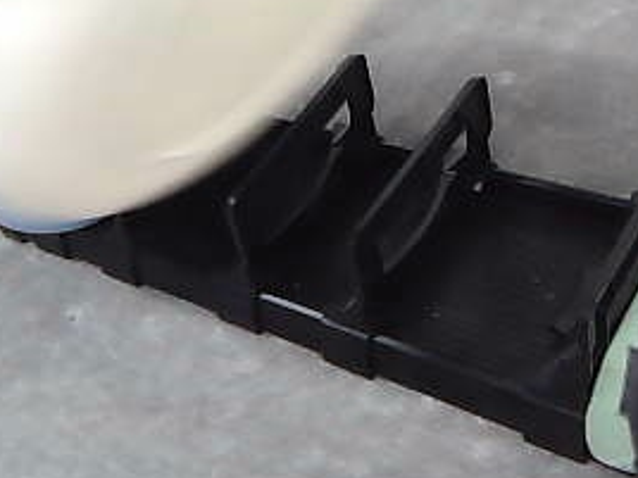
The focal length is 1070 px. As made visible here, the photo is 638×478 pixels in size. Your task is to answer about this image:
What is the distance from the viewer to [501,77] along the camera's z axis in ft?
1.841

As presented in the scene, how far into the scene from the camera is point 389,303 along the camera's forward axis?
1.464ft

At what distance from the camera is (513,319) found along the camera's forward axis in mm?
446

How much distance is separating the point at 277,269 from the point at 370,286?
0.065 metres

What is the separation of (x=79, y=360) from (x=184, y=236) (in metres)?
0.073

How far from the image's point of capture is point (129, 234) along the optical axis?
494 millimetres

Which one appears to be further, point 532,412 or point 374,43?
point 374,43

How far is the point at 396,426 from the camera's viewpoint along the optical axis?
16.93 inches

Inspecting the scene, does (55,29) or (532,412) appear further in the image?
(532,412)

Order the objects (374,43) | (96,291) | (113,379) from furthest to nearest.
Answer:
(374,43) → (96,291) → (113,379)

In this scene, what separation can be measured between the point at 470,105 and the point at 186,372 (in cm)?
16.6

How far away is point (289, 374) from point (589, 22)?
0.259 m

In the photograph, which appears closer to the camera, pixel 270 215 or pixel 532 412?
pixel 532 412

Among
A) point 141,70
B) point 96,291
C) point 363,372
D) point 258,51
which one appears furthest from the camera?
point 96,291

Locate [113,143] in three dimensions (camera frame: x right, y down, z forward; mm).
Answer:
(-57, -26, 295)

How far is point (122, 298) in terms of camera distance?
20.05 inches

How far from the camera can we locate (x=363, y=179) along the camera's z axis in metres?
0.516

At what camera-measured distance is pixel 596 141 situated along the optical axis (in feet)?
1.684

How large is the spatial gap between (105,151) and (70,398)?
0.677 feet

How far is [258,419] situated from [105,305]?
0.350 feet

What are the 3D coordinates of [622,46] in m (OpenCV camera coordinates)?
(0.154, -0.099, 0.556)

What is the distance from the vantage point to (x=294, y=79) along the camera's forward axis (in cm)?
33.4

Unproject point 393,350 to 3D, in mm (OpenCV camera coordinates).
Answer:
(29, 43, 432)
